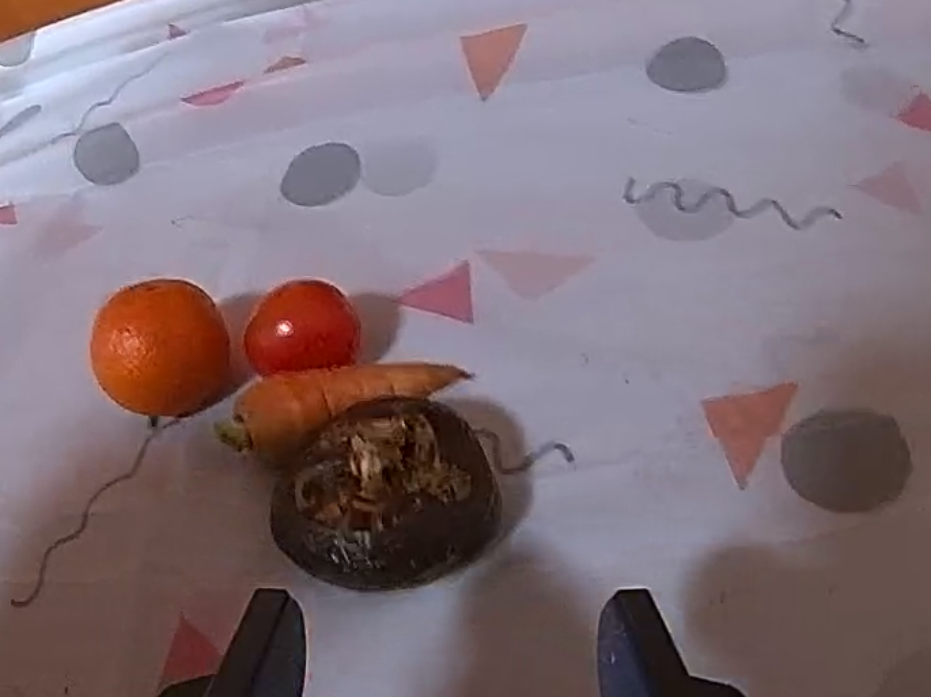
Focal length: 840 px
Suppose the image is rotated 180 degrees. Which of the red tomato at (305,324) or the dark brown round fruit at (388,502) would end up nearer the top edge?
the dark brown round fruit
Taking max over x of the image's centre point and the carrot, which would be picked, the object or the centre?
the centre
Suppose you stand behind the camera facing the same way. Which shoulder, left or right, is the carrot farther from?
right
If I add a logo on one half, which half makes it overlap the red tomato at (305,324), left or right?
left
